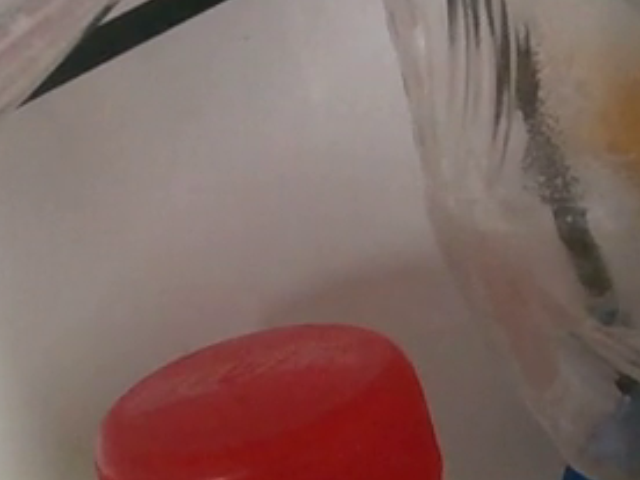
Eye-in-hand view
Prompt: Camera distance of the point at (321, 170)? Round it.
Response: It's about 11 cm away.

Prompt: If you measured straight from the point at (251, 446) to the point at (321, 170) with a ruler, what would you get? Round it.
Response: The distance is about 4 cm.

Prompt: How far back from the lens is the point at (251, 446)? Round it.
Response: Close to 8 cm.

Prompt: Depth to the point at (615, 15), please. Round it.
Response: About 11 cm from the camera.

